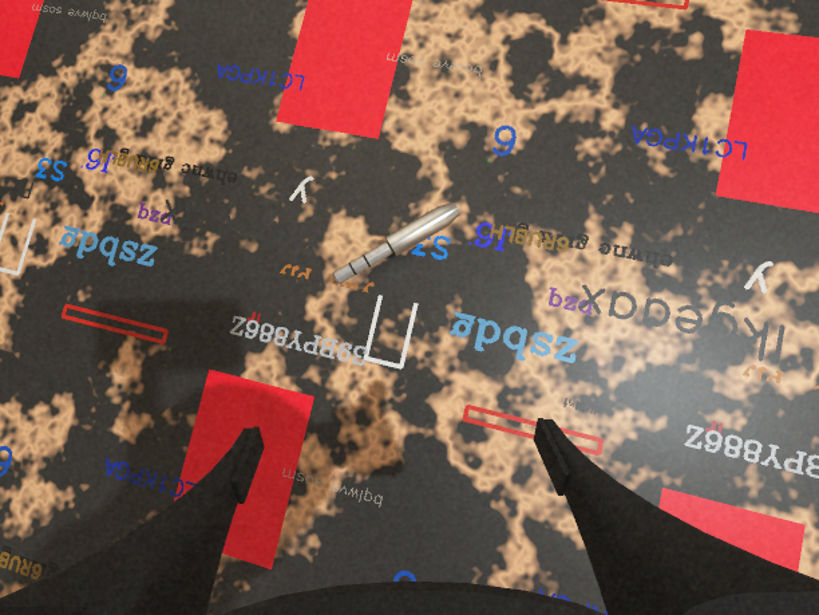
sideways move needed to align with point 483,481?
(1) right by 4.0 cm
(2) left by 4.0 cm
(1) right by 4.0 cm
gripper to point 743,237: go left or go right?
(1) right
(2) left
(1) right
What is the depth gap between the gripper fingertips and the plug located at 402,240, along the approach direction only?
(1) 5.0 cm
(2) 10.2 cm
(2) 10.2 cm
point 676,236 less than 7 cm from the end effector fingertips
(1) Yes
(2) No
(2) No
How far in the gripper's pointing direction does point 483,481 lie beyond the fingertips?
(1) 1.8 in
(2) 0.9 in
(1) 1.8 in
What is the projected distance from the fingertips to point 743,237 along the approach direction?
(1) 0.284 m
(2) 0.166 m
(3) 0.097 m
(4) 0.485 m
(3) 0.097 m
